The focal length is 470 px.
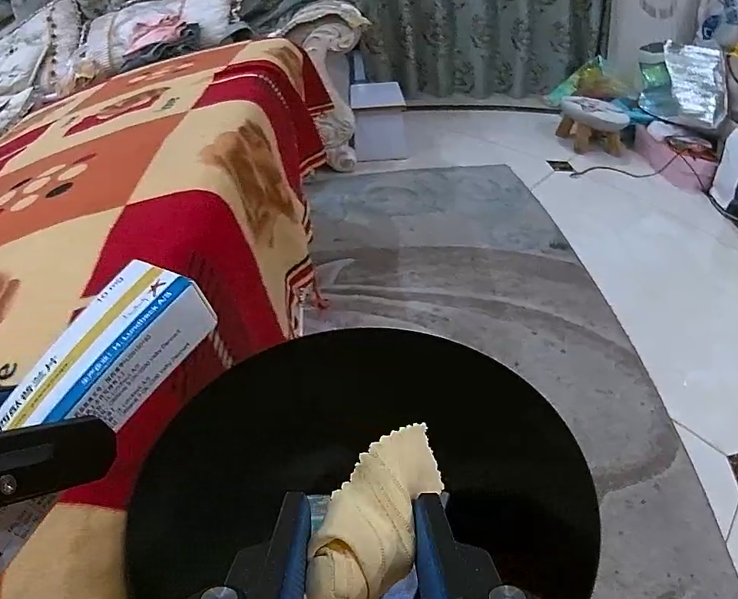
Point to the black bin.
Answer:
(349, 426)

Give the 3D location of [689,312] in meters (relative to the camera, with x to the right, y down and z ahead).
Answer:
(0.751, -0.005, 0.936)

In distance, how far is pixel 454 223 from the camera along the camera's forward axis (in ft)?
3.936

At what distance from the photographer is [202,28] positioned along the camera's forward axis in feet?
4.374

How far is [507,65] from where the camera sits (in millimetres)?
1969

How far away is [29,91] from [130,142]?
4.862 ft

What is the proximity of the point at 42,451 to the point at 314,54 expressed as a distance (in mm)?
1322

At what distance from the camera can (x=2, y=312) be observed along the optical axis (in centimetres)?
28.0

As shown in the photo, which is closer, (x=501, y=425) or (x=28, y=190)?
(x=501, y=425)

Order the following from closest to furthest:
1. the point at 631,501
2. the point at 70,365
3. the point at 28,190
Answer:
the point at 70,365 → the point at 28,190 → the point at 631,501

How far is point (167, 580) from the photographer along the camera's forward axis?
161mm

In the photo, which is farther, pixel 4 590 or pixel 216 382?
pixel 216 382

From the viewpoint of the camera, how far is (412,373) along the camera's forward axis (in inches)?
9.87

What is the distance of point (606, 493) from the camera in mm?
633

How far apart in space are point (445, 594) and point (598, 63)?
6.967 ft

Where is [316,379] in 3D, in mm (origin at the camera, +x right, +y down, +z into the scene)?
(-28, 43, 255)

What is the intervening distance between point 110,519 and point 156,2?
73.24 inches

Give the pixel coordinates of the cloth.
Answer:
(371, 526)

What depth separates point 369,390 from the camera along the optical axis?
0.259 meters
